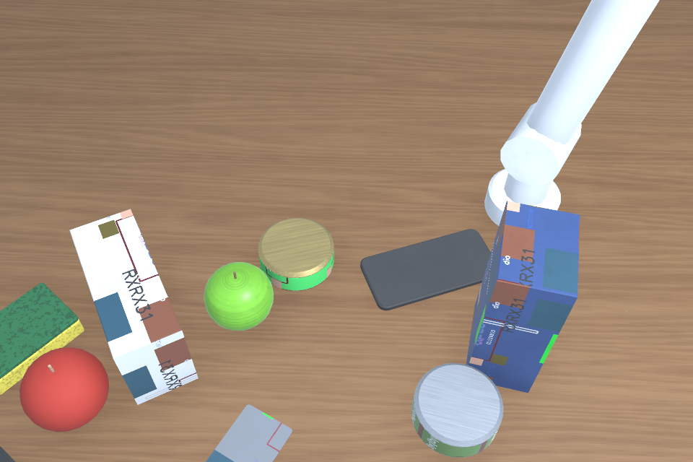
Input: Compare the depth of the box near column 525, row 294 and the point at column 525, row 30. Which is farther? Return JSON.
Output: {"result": "point at column 525, row 30"}
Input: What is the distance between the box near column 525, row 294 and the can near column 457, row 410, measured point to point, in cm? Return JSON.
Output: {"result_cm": 14.4}
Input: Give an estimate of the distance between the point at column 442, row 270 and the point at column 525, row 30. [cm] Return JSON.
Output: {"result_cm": 51.5}
